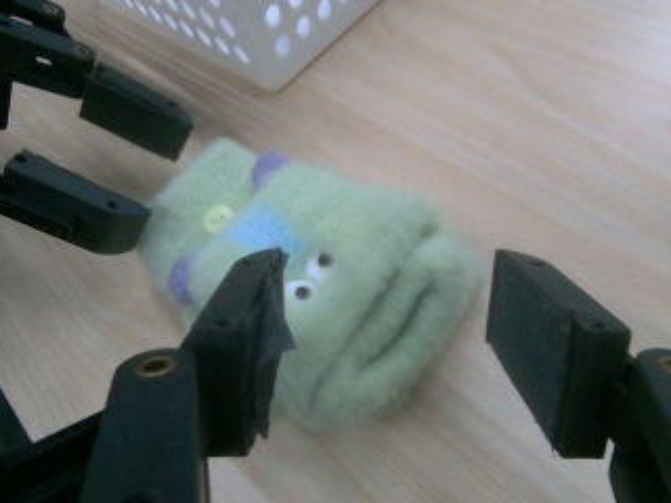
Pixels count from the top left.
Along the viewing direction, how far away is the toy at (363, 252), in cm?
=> About 13cm.
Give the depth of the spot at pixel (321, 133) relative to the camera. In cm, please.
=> Maybe 22cm.
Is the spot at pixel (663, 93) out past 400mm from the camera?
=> No
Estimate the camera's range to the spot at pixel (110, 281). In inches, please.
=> Roughly 8in from the viewpoint.
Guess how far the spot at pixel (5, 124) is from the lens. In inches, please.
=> It's 7in away.
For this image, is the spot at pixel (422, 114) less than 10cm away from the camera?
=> No
